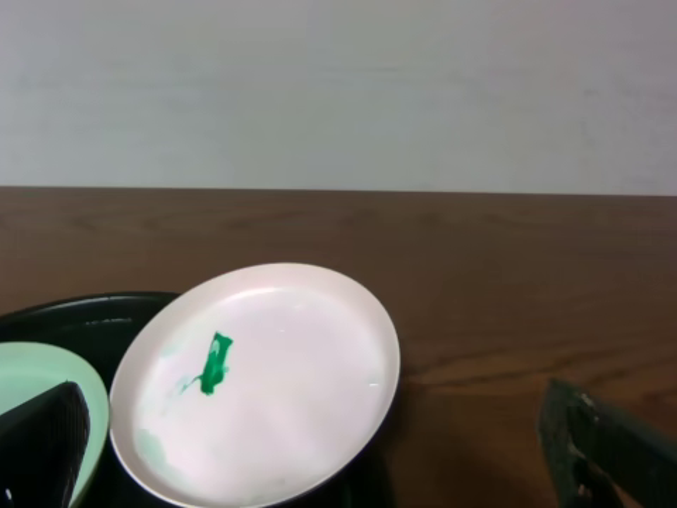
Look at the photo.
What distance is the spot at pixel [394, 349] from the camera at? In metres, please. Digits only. 0.270
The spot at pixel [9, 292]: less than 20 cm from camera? No.
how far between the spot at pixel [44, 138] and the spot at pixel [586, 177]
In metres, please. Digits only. 0.690
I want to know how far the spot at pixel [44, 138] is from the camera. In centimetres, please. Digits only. 57.3
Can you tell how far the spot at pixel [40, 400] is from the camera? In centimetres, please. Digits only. 7.9
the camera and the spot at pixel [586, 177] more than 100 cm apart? No.
